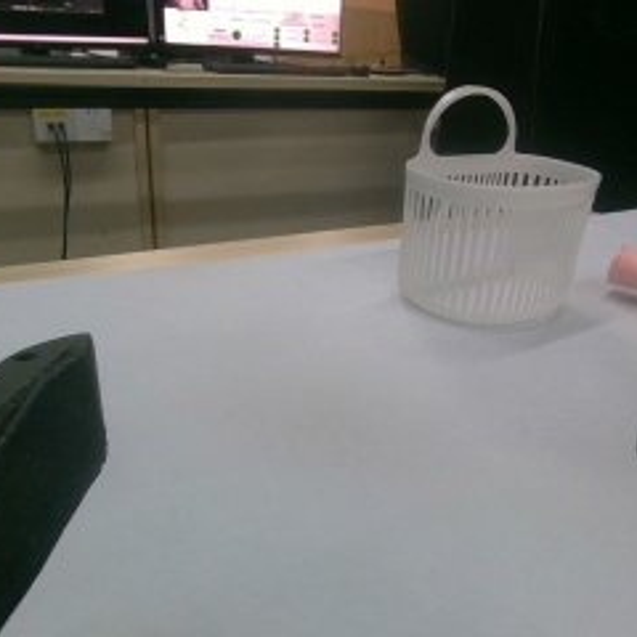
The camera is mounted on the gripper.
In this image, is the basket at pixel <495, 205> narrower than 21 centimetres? Yes.
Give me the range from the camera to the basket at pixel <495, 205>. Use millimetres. Roughly 337 millimetres.
